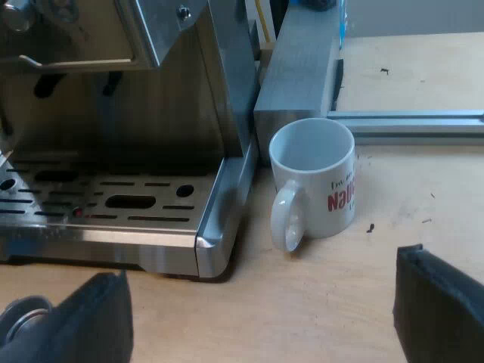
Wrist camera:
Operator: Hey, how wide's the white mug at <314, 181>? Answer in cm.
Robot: Approx. 7.7 cm
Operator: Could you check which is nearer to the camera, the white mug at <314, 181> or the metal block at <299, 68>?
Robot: The white mug
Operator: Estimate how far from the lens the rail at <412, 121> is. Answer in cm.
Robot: Approx. 54.1 cm
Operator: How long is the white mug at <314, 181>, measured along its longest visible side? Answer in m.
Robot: Approx. 0.122 m
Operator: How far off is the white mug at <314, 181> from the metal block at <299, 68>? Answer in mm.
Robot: Approx. 206 mm
